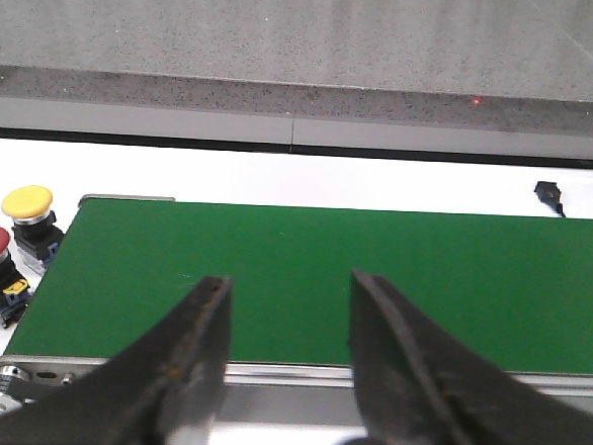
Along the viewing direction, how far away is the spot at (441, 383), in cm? Roughly 7.6 centimetres.
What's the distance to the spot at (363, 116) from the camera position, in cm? Roughly 56.1 centimetres.
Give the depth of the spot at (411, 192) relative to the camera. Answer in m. Roughly 0.558 metres.
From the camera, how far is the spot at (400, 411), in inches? Roughly 3.5 inches.
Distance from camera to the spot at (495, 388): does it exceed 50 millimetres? Yes.
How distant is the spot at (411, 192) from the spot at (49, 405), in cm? Roughly 52.1 centimetres.
